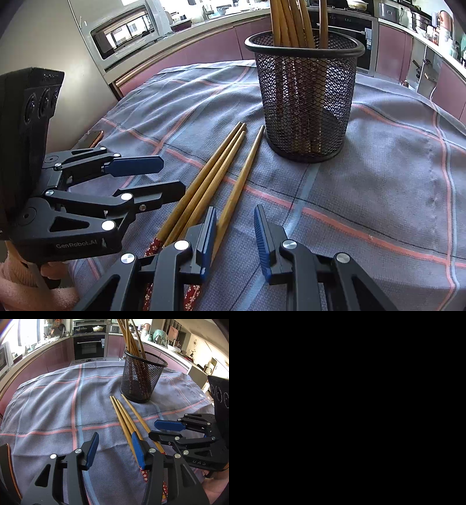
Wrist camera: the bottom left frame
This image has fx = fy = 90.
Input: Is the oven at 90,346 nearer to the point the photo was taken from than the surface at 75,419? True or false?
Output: False
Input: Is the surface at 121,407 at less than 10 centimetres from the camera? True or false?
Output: False
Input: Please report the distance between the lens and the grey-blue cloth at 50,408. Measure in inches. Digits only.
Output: 5.7
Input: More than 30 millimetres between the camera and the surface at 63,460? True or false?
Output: True
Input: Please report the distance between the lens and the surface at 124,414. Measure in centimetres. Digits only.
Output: 15.8
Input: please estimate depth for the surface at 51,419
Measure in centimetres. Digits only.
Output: 13.1
